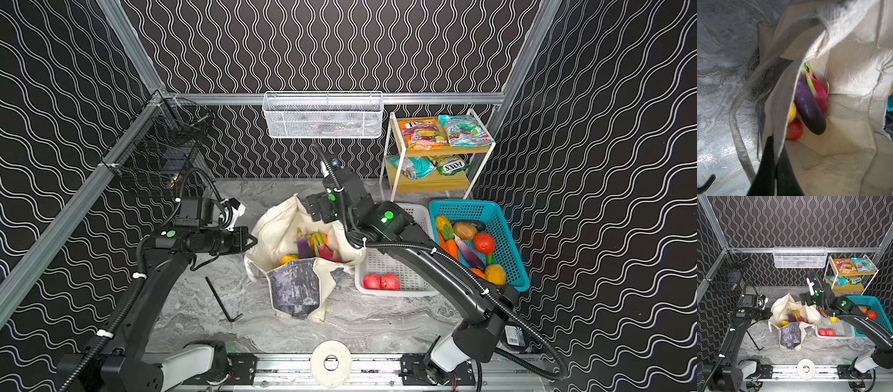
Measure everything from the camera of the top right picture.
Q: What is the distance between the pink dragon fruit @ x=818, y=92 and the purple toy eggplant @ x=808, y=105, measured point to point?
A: Approximately 6.0 cm
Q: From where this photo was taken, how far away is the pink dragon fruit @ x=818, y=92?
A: Approximately 29.4 cm
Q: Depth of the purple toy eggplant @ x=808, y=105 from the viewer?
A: Approximately 25.1 cm
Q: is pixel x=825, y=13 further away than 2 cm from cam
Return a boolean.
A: True
